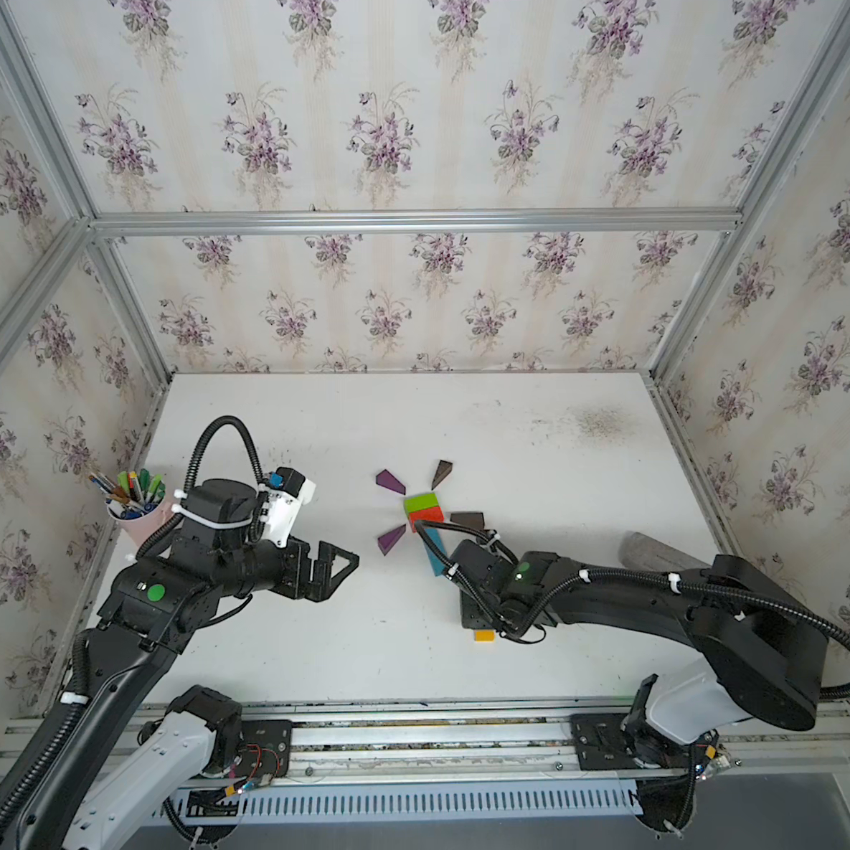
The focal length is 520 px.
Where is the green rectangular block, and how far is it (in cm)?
(421, 502), 99.9 cm
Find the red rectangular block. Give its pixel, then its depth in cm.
(414, 503), 100.5 cm
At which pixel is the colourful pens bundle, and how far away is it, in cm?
(131, 494), 90.2 cm
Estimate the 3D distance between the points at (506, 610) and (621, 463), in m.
0.57
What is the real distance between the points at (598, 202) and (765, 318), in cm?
36.6
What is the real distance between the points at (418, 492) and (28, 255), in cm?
76.2
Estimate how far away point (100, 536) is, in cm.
100.9
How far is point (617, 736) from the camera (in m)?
0.75
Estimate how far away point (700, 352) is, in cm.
115.3
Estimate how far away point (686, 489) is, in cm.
103.8
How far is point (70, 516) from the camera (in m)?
0.94
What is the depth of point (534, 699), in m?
0.80
